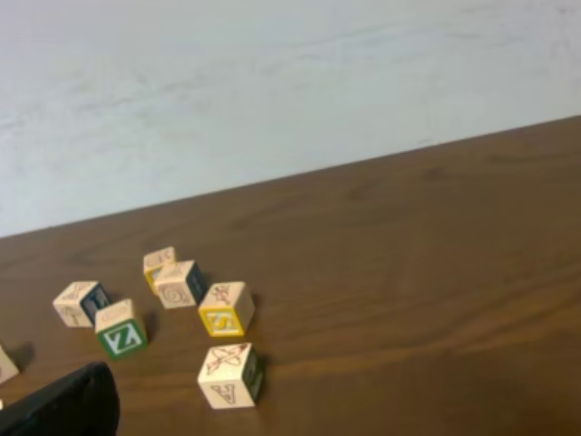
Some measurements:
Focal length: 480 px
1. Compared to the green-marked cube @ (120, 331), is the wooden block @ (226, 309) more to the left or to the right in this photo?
Right
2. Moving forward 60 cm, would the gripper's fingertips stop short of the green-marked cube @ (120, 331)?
No
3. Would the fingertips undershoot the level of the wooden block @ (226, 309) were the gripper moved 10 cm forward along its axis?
Yes
